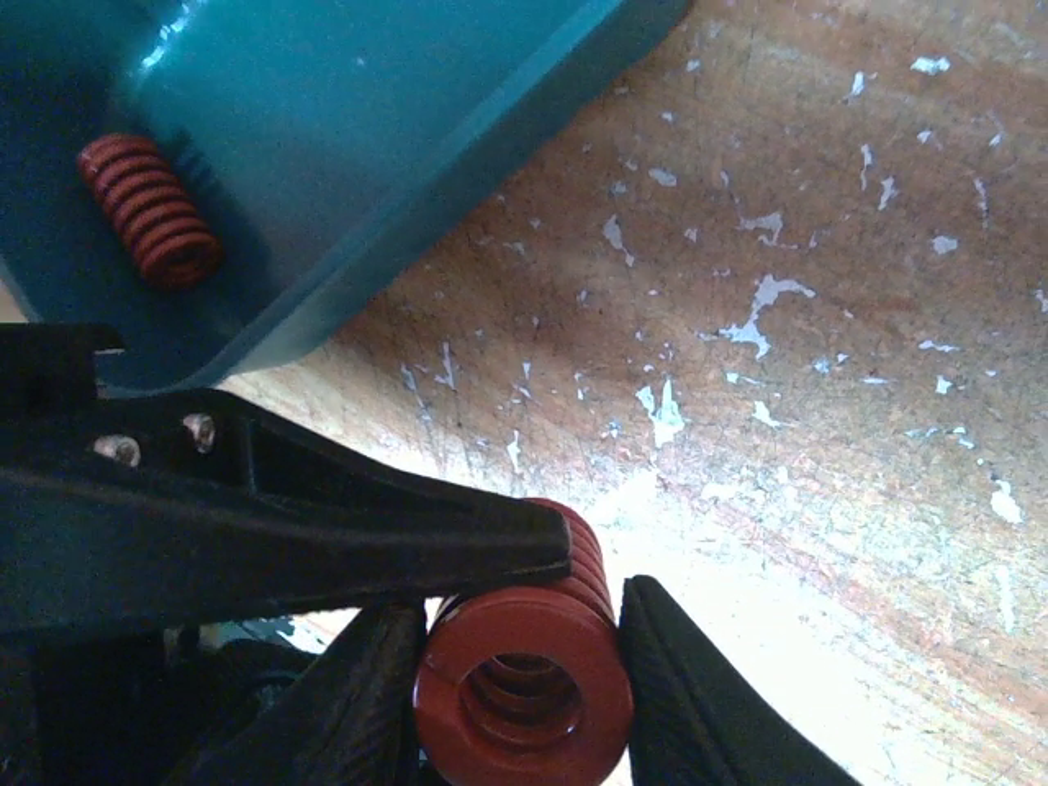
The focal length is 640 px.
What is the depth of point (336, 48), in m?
0.226
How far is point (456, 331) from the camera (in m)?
0.224
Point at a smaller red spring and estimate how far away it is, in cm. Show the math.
Location: (153, 203)
Edge pixels: (115, 230), (184, 189)
Size in the image = sqrt((184 - 115)**2 + (230 - 189)**2) = 80 px
Actual size ~ 2.8 cm
Distance from the camera = focal length * actual size / size in the image = 640 * 2.8 / 80 = 22.4 cm
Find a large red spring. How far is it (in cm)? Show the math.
Location: (524, 678)
Edge pixels: (428, 642), (616, 642)
Size in the image = 616 - 428 = 188 px
Actual size ~ 2.6 cm
Distance from the camera = focal length * actual size / size in the image = 640 * 2.6 / 188 = 8.9 cm
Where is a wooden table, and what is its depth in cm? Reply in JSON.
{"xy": [852, 295], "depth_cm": 18.5}
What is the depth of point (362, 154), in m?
0.226
